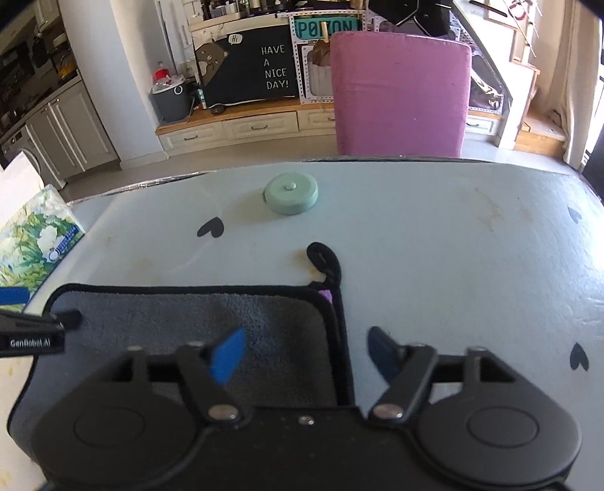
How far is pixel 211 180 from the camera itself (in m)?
0.299

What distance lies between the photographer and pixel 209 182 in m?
0.298

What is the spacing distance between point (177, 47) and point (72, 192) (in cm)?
155.4

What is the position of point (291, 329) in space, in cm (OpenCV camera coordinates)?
(-1.0, 4.3, 17.7)

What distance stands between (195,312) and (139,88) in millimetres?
1910

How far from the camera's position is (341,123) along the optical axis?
1353mm

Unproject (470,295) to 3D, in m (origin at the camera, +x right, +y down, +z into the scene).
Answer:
(0.125, 0.026, 0.189)

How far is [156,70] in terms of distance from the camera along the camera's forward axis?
1.434 meters

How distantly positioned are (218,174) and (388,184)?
0.190m

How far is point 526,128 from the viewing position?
1415 millimetres

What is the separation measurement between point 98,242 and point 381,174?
13.11 inches

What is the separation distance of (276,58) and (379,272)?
1.631 metres

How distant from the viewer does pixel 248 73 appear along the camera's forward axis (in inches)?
54.95

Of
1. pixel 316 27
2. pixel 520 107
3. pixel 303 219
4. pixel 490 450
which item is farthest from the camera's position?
pixel 520 107

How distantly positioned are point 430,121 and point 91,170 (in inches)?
102.93

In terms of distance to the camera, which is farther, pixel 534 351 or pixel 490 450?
pixel 534 351

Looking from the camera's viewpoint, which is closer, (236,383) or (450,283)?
(236,383)

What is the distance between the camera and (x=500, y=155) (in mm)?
1540

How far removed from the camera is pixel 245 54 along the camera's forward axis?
50.81 inches

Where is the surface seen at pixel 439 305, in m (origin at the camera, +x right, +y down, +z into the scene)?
(0.096, 0.032, 0.188)

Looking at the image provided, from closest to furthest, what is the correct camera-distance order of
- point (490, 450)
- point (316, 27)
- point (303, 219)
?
point (490, 450), point (303, 219), point (316, 27)

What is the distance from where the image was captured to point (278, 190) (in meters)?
0.259

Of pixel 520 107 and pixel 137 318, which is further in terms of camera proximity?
pixel 520 107
